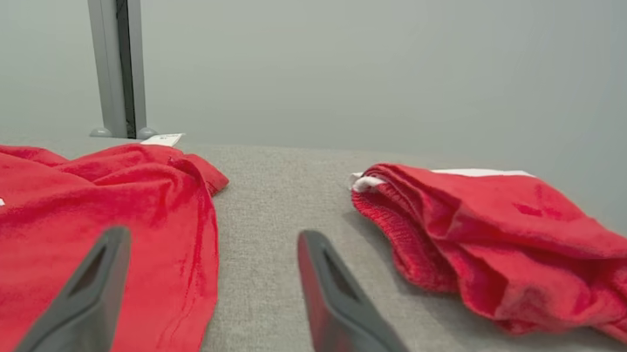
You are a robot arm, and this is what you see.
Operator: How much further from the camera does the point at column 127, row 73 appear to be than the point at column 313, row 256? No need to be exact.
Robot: around 53 centimetres
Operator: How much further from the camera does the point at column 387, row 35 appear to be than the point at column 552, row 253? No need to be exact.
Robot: around 42 centimetres
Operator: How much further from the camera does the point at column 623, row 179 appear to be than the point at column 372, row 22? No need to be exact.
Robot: around 19 centimetres
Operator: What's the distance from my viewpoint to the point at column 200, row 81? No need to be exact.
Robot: around 65 centimetres
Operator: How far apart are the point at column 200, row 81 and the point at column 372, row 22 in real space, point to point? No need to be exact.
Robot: around 26 centimetres
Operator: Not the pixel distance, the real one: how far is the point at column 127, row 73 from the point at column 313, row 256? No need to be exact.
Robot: around 62 centimetres
